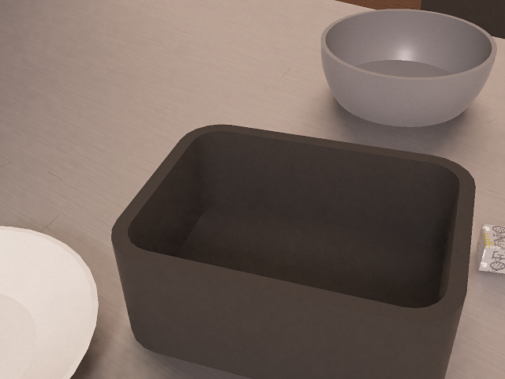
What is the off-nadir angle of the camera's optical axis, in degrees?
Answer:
~53°
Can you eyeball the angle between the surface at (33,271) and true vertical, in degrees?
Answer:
~58°
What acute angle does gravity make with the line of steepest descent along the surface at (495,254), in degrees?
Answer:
~0°
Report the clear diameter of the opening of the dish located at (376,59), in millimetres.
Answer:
~124 millimetres
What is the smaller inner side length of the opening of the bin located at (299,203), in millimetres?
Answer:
~102 millimetres
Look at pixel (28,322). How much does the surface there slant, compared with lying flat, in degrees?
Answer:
~0°
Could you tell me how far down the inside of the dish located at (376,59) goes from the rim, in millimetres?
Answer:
~41 millimetres
